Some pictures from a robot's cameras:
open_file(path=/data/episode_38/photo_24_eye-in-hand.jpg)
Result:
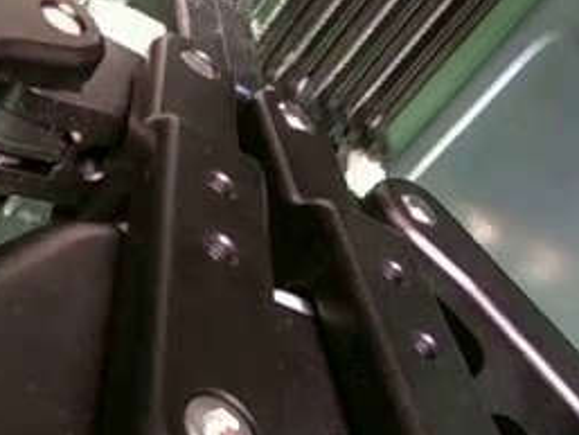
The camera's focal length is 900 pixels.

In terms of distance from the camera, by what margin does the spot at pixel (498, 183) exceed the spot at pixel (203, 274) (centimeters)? 10.6 cm
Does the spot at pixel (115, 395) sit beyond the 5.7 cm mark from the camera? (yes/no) yes
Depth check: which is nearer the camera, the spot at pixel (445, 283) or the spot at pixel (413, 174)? the spot at pixel (445, 283)
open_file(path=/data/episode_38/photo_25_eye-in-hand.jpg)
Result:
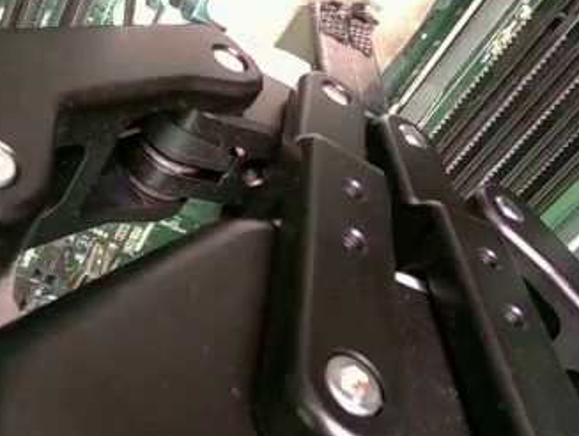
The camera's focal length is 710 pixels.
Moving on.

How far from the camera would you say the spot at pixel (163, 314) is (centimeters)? 7.3 cm
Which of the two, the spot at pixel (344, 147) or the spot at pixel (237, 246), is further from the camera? the spot at pixel (344, 147)
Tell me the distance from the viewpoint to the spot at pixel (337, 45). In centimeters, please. 14.3 cm
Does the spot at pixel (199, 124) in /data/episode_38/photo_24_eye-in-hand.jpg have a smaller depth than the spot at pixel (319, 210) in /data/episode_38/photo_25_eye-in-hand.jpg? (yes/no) no
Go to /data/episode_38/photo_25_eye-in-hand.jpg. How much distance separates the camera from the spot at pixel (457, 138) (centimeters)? 17.4 cm
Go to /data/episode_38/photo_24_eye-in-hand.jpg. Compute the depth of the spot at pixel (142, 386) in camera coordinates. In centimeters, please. 7.0 cm
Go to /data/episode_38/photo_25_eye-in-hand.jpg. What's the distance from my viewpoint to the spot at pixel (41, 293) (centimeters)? 21.4 cm
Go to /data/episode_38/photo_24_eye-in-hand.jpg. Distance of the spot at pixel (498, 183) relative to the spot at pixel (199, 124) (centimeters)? 9.2 cm
